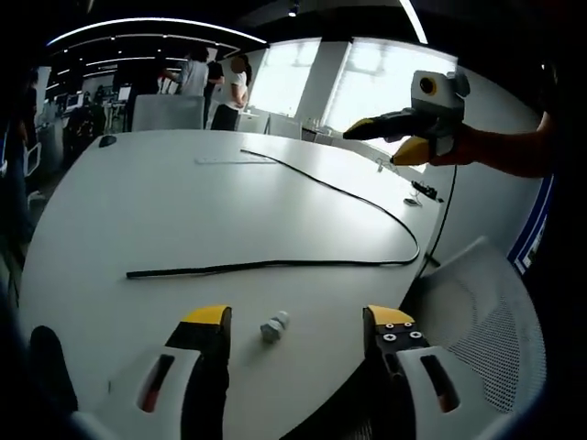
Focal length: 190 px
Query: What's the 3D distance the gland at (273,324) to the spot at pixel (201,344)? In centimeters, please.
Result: 11.6
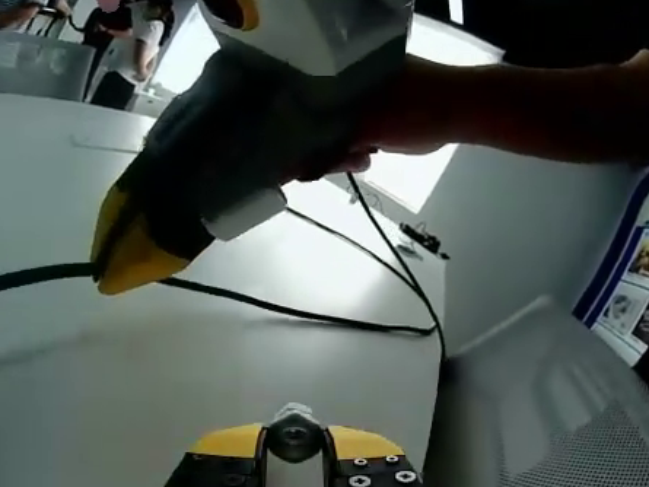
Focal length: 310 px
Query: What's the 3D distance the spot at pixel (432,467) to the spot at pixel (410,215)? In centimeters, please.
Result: 234.9
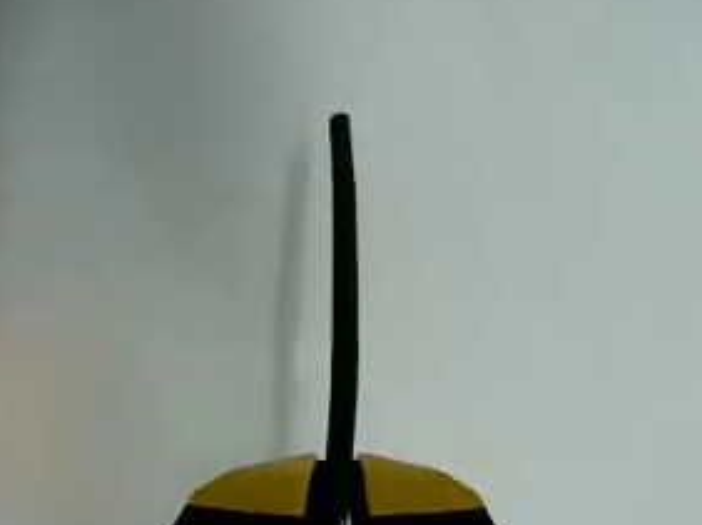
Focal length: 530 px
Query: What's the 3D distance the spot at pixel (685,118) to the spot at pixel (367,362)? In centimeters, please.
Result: 21.9
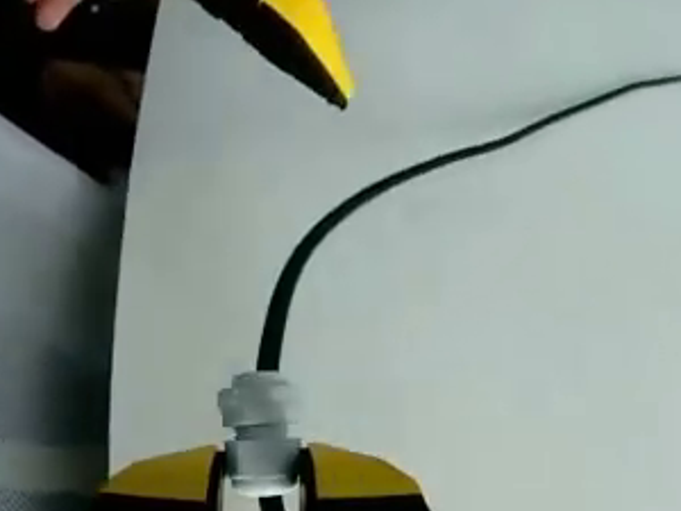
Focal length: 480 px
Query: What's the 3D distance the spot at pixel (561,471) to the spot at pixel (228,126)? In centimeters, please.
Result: 30.4
